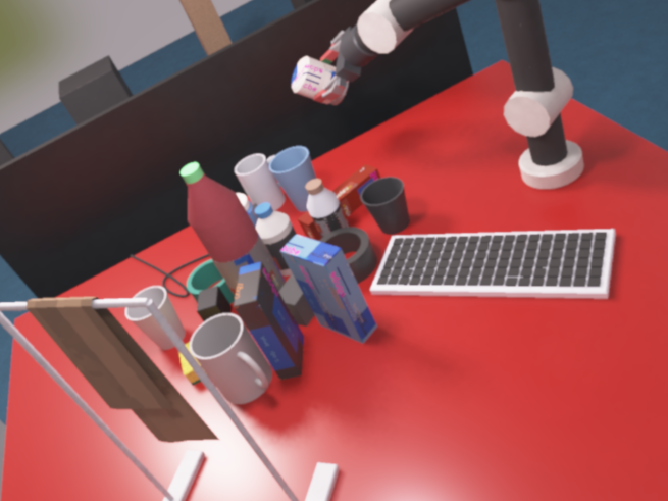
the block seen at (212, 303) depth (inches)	46.9
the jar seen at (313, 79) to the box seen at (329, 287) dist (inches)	21.5
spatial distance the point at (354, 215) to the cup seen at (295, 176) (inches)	5.4
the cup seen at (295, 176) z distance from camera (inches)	52.5
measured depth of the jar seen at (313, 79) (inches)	54.6
